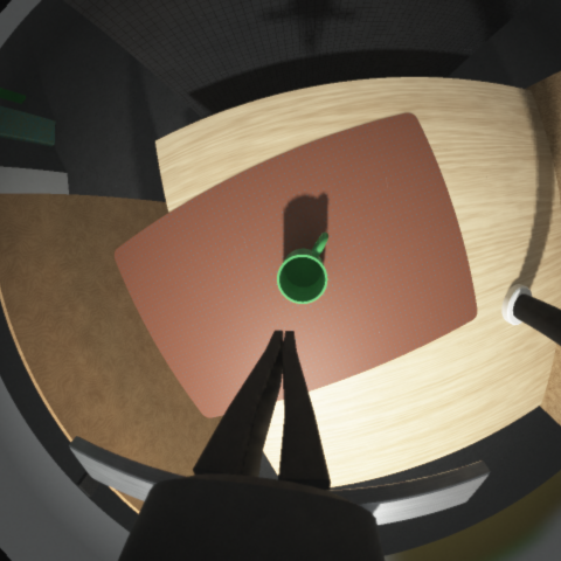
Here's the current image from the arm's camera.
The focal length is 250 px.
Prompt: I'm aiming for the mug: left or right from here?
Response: right

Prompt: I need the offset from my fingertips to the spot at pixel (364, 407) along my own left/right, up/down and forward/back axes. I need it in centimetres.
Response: right: 13.8 / down: 30.6 / forward: 27.6

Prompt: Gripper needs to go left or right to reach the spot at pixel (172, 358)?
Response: left

